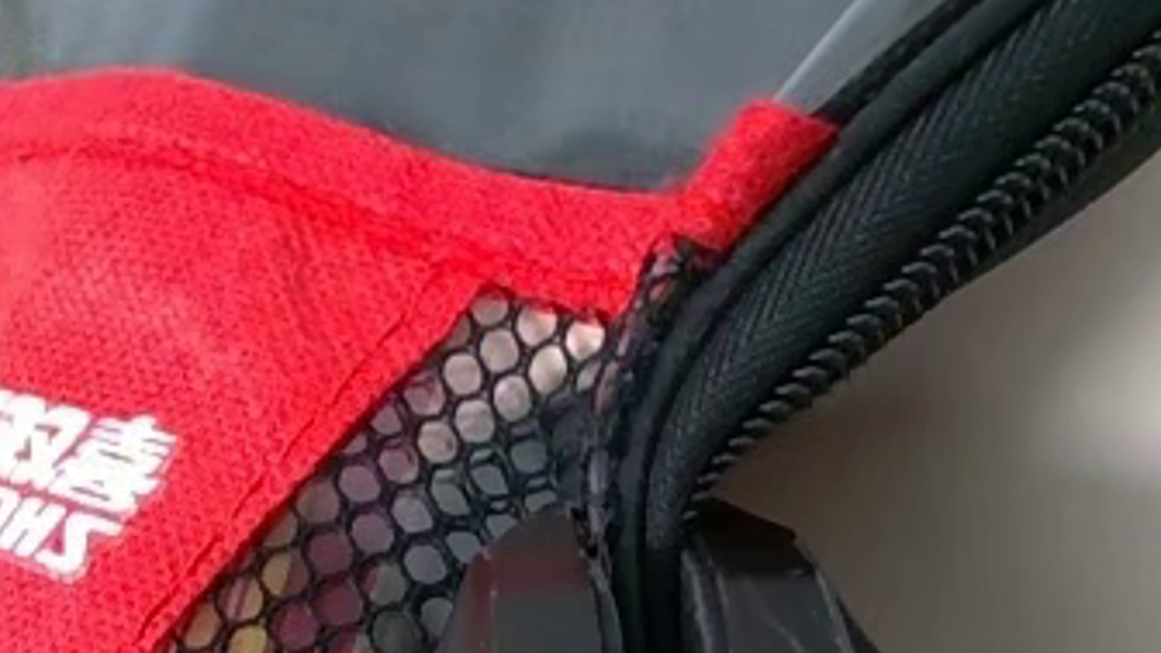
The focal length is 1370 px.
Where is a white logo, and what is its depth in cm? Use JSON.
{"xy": [60, 475], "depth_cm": 11.8}
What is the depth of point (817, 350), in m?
0.086
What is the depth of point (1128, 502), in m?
0.106
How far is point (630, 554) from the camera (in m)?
0.083
